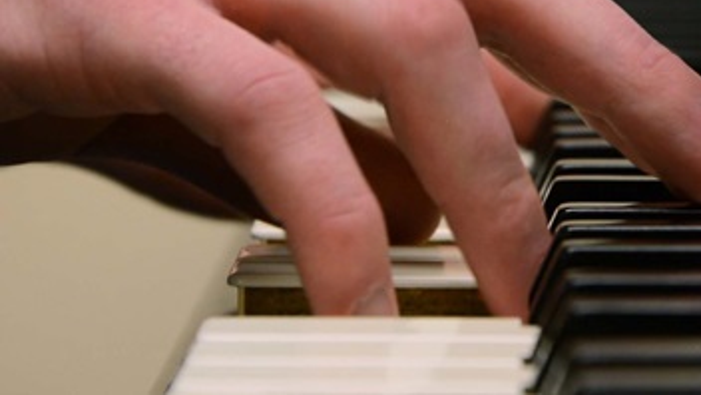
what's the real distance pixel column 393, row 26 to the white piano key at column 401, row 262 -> As the crow flies, pixel column 393, row 26 to the white piano key at column 401, row 262 is 4.0 centimetres.
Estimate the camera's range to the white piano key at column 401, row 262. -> From where the picture was taken, the white piano key at column 401, row 262 is about 41.4 centimetres away.
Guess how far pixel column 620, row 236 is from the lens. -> From the lens, pixel column 620, row 236 is about 38.8 centimetres away.
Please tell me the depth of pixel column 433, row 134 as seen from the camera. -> The distance between the lens and pixel column 433, row 134 is 40.2 centimetres.
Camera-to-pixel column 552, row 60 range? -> The distance from the camera to pixel column 552, row 60 is 42.6 centimetres.
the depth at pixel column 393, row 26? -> The camera is separated from pixel column 393, row 26 by 40.3 centimetres.
